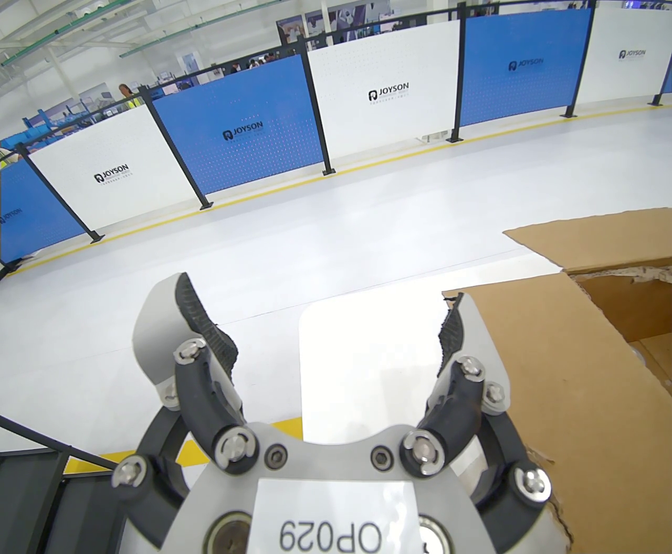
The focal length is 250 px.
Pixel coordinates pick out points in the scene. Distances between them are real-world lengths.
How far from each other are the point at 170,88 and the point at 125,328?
2.142 metres

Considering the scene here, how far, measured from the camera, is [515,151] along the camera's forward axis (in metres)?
2.290

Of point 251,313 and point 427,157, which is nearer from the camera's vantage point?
point 251,313

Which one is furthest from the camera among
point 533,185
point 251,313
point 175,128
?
point 175,128

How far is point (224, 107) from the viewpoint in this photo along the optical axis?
2.256 m

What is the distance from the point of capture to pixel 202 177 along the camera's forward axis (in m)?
2.615

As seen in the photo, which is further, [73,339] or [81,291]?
[81,291]

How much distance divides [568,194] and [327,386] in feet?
7.396

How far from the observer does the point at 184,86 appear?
86.29 inches

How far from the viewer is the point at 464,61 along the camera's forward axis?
7.385 ft

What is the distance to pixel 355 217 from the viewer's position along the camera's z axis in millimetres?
1955

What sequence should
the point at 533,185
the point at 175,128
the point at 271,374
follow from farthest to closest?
the point at 175,128 > the point at 533,185 > the point at 271,374

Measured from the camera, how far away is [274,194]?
2610mm

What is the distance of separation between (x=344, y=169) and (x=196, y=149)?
151.8 centimetres

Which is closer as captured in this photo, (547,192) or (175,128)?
(547,192)

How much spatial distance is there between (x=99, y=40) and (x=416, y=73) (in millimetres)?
7962

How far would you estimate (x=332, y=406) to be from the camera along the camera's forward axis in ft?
1.221

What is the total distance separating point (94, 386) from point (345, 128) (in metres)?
2.826

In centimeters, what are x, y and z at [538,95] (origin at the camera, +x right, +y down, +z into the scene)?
(231.8, -202.9, 251.1)

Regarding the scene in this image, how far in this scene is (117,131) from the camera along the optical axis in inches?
87.46

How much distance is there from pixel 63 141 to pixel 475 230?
3.634m

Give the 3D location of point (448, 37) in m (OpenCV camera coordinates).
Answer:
(1.113, -2.213, 2.112)

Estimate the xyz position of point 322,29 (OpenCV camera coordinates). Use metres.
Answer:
(-0.079, -6.450, 6.050)
